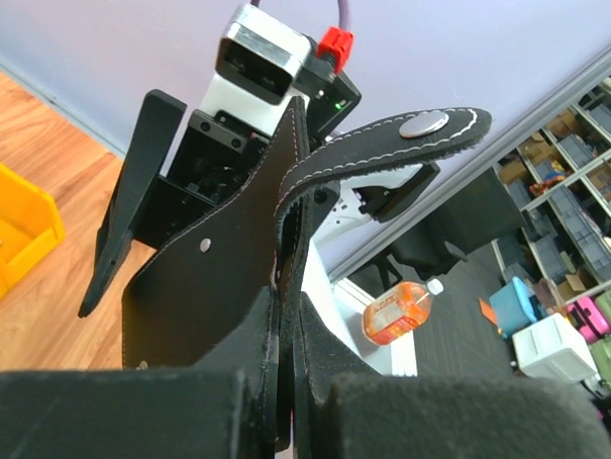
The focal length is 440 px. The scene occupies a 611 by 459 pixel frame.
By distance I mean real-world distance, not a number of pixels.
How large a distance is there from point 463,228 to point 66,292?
230.7cm

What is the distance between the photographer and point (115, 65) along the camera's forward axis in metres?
0.826

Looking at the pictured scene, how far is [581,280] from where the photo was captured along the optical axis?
428.1 centimetres

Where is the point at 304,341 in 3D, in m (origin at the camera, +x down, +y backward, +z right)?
(0.024, -0.092, 0.000)

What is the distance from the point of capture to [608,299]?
3848 mm

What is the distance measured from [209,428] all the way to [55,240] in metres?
0.671

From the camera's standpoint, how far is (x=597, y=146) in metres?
5.059

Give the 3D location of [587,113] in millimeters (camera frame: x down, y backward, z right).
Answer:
(-1391, -5353, 3389)

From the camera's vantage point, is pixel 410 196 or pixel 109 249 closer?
pixel 109 249

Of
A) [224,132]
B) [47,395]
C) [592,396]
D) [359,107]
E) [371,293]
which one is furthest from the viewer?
[592,396]

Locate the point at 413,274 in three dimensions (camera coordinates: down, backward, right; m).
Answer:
(0.305, -2.971, 0.727)

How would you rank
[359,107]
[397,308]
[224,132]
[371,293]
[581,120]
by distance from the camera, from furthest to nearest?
[581,120] → [371,293] → [397,308] → [359,107] → [224,132]

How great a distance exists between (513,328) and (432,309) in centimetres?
107.1

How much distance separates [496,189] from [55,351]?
2.536m

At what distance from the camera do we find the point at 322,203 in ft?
0.817

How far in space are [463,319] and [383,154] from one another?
12.297 ft

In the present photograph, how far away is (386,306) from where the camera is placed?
993mm

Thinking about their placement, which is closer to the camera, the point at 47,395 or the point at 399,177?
the point at 47,395

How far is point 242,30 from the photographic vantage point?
8.39 inches

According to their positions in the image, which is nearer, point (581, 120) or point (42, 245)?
point (42, 245)

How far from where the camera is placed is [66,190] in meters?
0.707

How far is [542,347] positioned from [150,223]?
3.895m

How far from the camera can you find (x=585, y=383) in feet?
11.651
